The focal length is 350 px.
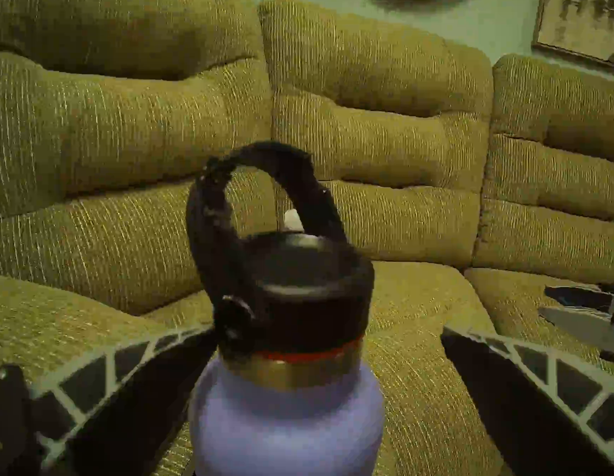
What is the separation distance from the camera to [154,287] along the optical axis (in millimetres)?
586

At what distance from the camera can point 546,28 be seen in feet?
3.769

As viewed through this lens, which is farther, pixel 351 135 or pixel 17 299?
pixel 351 135

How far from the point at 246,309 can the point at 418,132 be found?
942mm

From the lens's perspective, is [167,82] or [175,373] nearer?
[175,373]

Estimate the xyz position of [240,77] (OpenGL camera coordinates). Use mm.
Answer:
(-146, 344, -728)

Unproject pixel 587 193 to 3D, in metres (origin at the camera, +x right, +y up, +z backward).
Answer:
(0.845, 0.135, -0.911)

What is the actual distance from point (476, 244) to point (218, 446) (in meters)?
1.042

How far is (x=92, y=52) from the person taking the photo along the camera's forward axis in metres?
0.520

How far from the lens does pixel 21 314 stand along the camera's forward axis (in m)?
0.279

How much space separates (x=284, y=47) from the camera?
81.4cm

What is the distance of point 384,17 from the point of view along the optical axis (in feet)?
4.257

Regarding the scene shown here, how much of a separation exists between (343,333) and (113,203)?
1.908 feet

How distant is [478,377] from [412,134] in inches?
35.83

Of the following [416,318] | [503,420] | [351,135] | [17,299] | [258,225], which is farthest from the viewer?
[351,135]

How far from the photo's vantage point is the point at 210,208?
82 mm

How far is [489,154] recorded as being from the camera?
0.981m

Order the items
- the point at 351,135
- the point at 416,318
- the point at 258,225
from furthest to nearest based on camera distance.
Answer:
the point at 351,135 → the point at 258,225 → the point at 416,318

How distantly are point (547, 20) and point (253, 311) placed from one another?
166.7cm

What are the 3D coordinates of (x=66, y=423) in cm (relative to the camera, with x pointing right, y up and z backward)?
(-4.8, -3.6, -6.1)

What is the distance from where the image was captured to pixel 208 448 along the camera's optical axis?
0.091 m

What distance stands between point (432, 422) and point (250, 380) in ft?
1.416

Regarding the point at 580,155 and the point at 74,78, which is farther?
the point at 580,155
